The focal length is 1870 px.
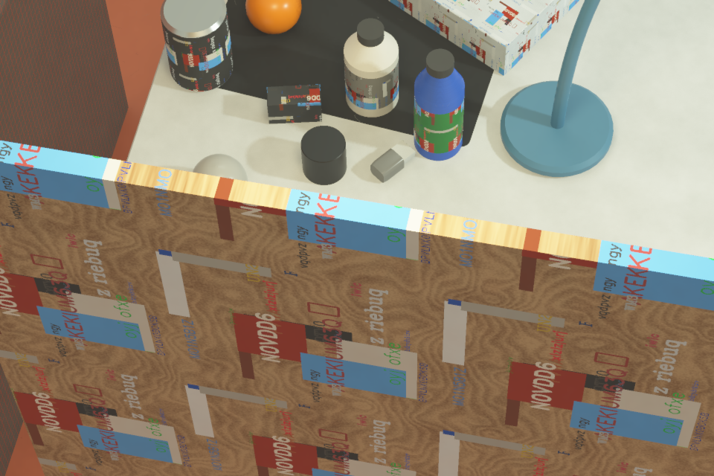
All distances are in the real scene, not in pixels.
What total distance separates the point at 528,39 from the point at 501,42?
2.05 inches

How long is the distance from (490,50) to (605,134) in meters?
0.166

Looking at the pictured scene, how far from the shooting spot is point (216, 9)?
2.086 meters

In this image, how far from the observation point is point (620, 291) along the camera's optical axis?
1460 millimetres

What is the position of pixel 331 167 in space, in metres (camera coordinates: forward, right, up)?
(2.064, -0.028, 0.077)

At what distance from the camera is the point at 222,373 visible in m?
1.731

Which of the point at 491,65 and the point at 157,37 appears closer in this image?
the point at 491,65

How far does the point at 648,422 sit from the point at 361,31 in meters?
0.618

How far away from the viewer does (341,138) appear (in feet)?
6.785

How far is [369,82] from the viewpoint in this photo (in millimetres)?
2082

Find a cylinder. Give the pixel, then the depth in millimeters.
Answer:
(323, 155), 2057 millimeters

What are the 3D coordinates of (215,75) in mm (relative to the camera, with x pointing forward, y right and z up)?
(2139, -162, 186)

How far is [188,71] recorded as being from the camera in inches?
83.68

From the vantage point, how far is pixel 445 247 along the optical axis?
145.8 centimetres

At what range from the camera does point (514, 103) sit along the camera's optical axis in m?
2.123

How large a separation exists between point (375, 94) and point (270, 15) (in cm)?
16.4

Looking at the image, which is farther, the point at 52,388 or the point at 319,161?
the point at 319,161

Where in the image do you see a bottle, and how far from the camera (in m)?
(439, 107), 2.017 m
